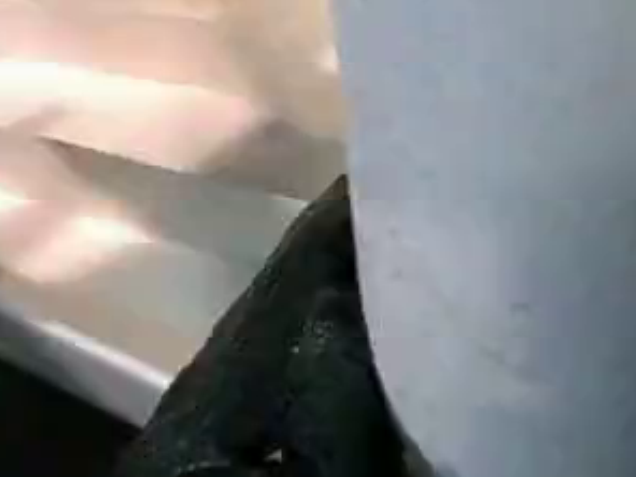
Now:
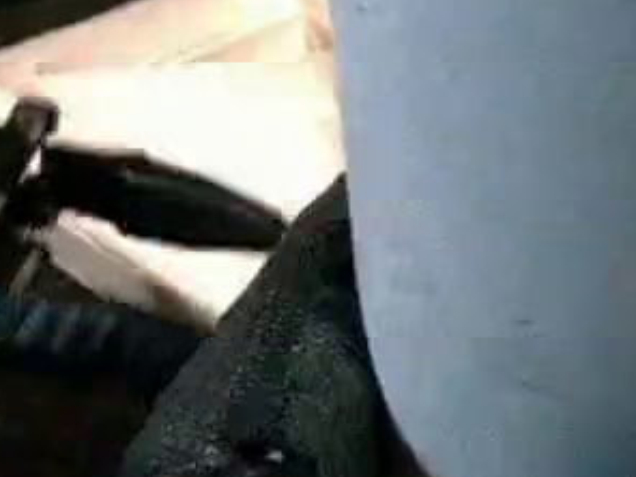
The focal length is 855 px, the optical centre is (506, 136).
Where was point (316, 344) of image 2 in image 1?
on the gripper
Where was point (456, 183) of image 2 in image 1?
moved
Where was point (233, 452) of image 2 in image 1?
on the gripper
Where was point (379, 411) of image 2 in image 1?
on the gripper
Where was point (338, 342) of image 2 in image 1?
on the gripper
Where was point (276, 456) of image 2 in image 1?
on the gripper
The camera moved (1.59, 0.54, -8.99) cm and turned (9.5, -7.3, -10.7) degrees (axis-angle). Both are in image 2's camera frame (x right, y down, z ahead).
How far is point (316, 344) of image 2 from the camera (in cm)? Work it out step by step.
Match in image 1: it moves with the camera, so can't triangulate
Depth: about 7.2 cm
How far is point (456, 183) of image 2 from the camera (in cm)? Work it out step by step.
Match in image 1: it moved, so can't triangulate
Depth: about 5.7 cm
